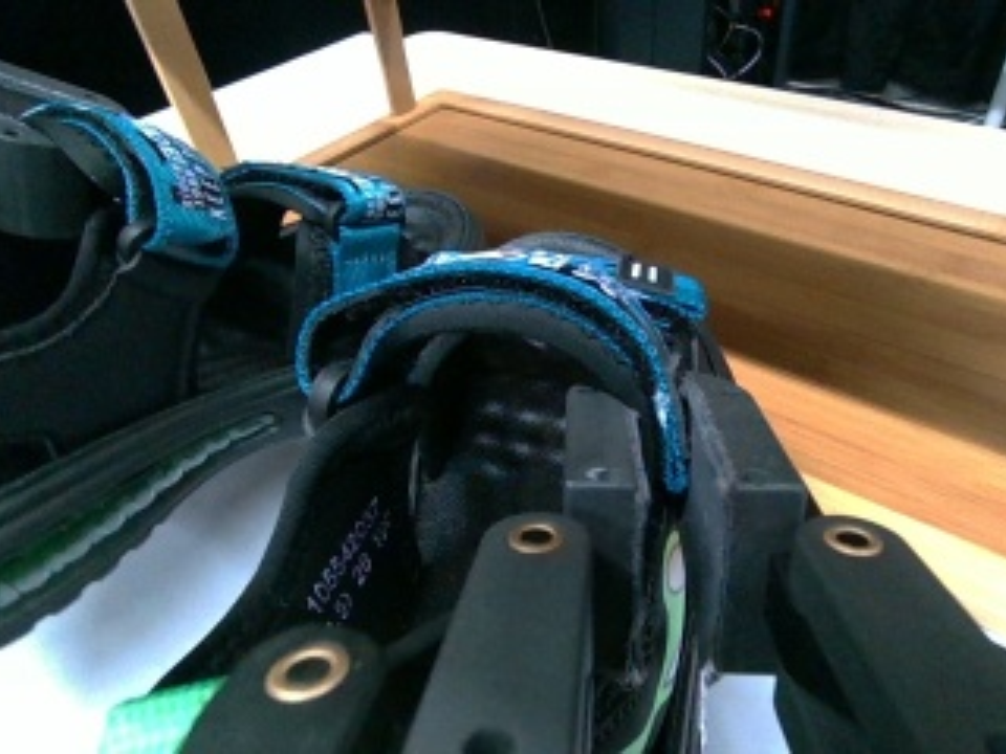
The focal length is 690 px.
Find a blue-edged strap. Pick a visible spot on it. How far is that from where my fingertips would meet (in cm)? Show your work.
Where the fingertips would meet: pixel (638, 416), depth ≈ 11.2 cm
Blue-edged strap: pixel (124, 152), depth ≈ 14.0 cm
Ahead = object depth − fingertip depth = 14.0 − 11.2 = 2.8 cm
Right of the fingertips ≈ -10.4 cm
Down from the fingertips ≈ -5.3 cm
Straight-line distance = √(ahead² + right² + down²) = √(2.8² + (-10.4)² + (-5.3)²) = 12.0 cm
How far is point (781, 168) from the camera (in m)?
0.387
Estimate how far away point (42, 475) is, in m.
0.135
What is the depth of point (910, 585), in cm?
6.0
